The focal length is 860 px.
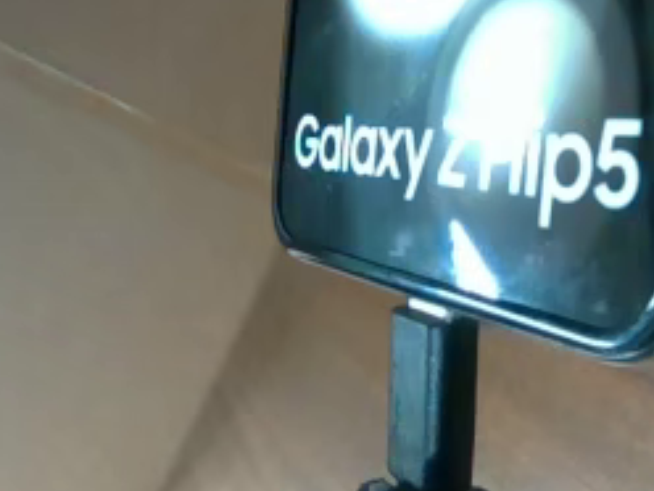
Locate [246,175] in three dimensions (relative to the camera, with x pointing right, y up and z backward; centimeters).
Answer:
(-7.8, 7.2, -88.7)

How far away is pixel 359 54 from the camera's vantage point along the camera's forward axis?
97 mm

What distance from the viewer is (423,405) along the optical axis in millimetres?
89

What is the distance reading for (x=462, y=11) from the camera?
83mm

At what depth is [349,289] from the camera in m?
0.747

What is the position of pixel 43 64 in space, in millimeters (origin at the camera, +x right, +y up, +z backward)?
(-252, 164, -807)

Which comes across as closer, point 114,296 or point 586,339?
point 586,339

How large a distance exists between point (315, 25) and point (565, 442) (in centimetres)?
39.6

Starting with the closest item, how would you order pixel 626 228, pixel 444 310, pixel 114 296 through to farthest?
pixel 626 228
pixel 444 310
pixel 114 296

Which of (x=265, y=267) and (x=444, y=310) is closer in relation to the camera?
(x=444, y=310)

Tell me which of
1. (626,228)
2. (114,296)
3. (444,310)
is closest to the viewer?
(626,228)

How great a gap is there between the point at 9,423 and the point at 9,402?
22mm

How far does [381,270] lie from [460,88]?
0.022 m

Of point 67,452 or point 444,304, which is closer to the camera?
point 444,304

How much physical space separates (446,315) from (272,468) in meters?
0.678

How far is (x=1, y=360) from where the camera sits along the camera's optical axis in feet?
2.834

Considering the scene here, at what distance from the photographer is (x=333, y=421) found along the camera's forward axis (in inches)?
26.77

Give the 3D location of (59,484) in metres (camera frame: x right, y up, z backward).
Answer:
(-0.264, -0.239, -0.912)

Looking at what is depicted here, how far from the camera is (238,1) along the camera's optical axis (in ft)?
2.766

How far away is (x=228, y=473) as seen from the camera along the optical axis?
814 mm

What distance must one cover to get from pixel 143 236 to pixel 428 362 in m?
0.805

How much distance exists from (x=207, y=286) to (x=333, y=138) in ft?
2.664

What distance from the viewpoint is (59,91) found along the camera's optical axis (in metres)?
0.817
